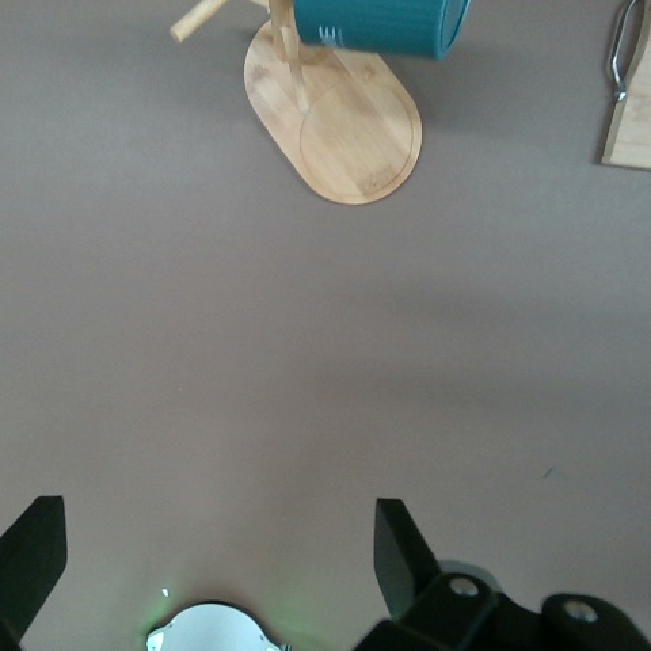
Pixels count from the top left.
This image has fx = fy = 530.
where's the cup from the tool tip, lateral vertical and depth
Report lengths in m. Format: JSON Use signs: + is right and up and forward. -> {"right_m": 0.092, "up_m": 0.237, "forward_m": 0.181}
